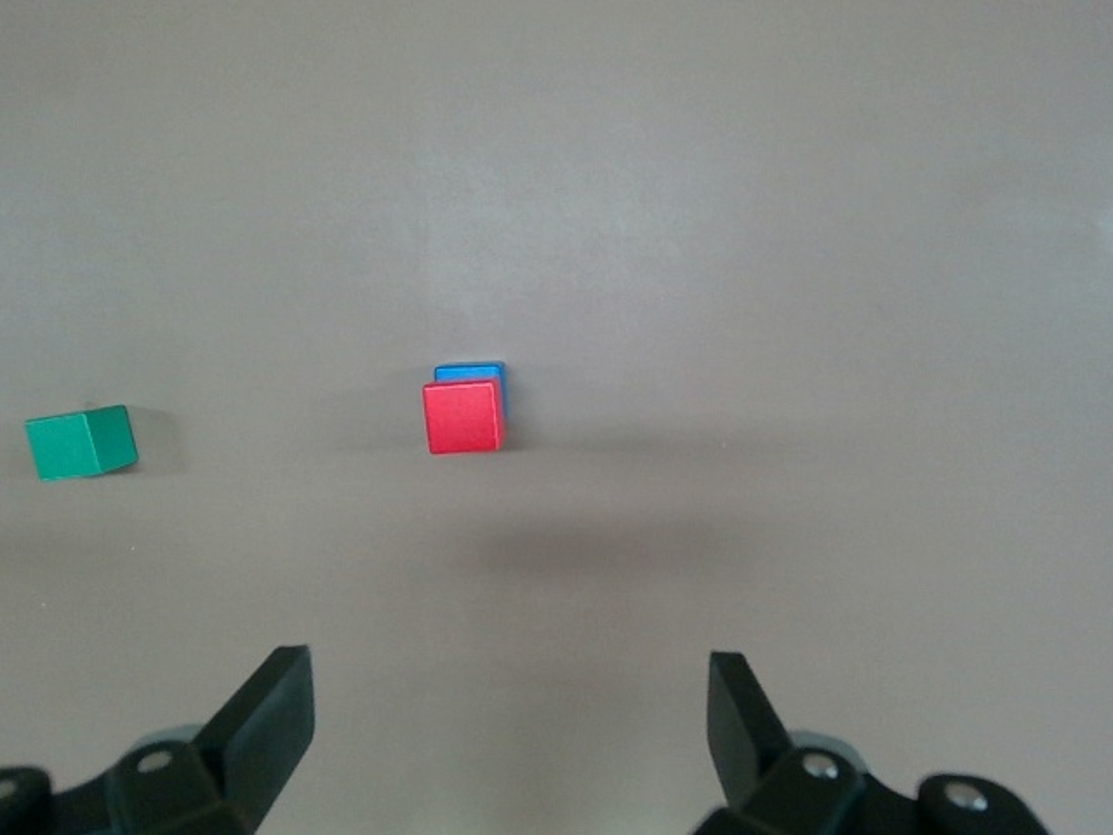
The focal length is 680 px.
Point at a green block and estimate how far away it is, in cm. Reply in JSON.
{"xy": [75, 444], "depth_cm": 51.8}
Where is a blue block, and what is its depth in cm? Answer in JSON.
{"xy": [449, 373], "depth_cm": 51.0}
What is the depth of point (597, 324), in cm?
54.9
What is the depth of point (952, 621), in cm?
58.7
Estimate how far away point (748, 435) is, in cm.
56.3
